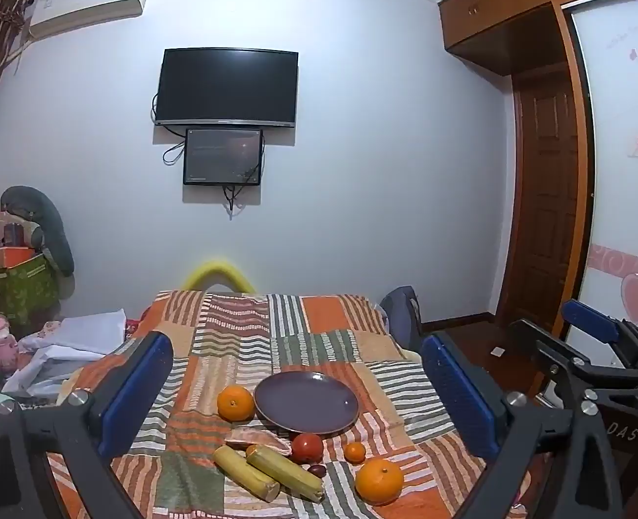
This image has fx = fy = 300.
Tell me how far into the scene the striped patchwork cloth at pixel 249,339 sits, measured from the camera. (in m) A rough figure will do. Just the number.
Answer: 0.72
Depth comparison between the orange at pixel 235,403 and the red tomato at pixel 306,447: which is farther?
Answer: orange
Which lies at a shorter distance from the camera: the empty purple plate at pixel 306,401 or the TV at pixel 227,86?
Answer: empty purple plate
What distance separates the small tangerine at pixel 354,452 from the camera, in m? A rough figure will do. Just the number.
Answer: 0.39
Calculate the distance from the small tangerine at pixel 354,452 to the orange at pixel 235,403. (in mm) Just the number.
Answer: 207
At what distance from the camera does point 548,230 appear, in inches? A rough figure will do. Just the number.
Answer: 64
